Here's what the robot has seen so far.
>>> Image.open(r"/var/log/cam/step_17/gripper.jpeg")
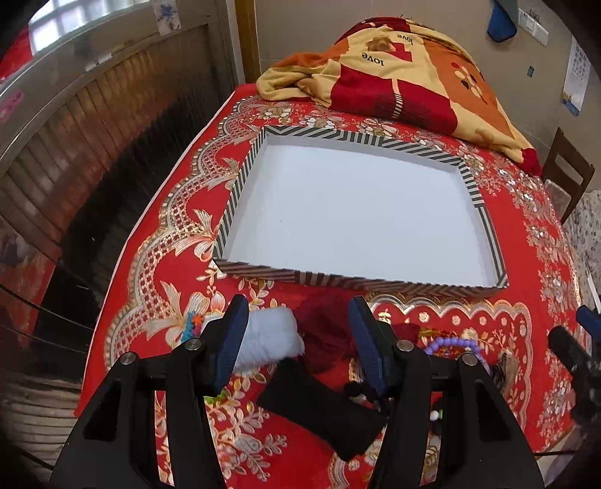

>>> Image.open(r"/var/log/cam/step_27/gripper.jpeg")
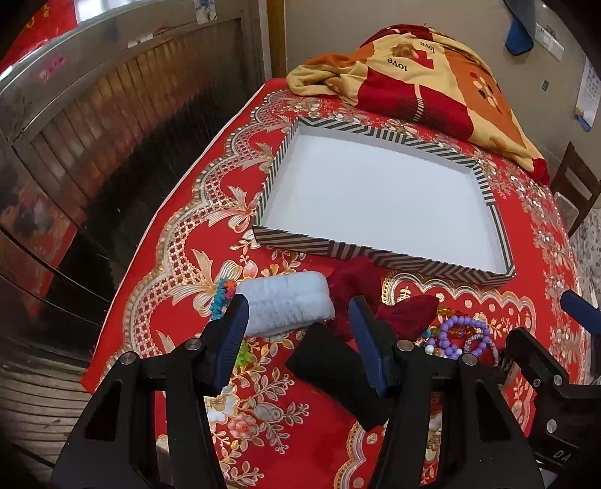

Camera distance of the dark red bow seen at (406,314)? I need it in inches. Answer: 7.5 in
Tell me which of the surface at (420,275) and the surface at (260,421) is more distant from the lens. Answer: the surface at (420,275)
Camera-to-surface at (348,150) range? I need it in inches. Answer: 13.5 in
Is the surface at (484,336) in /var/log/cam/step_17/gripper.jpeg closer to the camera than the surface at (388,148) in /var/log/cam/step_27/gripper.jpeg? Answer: yep
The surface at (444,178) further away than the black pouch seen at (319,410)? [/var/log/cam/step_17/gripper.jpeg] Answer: yep
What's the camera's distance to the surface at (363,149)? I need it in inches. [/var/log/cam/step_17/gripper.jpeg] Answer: 12.9 in
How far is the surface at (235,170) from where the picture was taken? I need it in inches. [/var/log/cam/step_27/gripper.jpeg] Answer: 12.7 in
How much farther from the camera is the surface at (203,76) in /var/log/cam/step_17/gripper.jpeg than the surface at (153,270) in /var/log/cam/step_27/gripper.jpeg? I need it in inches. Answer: 8.9 in
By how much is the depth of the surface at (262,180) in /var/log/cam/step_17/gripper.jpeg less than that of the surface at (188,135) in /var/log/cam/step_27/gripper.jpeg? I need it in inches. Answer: 5.5 in
